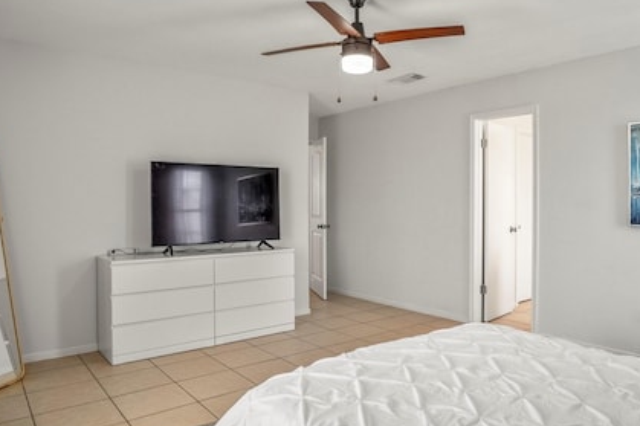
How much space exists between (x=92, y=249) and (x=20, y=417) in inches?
60.8

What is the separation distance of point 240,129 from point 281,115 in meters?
0.51

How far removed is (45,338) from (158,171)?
5.22 ft

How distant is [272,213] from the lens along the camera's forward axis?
16.9 feet

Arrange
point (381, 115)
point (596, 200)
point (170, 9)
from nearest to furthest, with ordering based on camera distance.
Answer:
point (170, 9)
point (596, 200)
point (381, 115)

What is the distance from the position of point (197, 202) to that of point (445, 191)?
259cm

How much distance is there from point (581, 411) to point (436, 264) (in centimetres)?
391

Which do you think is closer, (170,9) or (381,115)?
(170,9)

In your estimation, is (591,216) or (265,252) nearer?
(591,216)

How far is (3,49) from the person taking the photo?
3.97m

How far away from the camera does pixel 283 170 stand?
17.8ft

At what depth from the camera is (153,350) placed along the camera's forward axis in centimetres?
426

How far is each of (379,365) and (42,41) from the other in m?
3.68

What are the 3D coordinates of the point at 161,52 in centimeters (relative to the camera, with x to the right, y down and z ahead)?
(-132, -135, 419)

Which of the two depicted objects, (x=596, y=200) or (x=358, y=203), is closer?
(x=596, y=200)

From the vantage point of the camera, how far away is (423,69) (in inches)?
178

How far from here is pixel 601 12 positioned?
121 inches

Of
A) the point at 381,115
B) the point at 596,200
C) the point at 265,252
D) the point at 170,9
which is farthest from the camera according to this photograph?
the point at 381,115

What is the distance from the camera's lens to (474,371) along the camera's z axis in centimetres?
201

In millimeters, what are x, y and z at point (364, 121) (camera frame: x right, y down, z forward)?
(586, -1200, 6376)

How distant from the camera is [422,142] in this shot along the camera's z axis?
560 cm

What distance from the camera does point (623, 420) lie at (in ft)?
5.09

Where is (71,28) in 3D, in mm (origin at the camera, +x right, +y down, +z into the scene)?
(-1783, -1338, 3639)
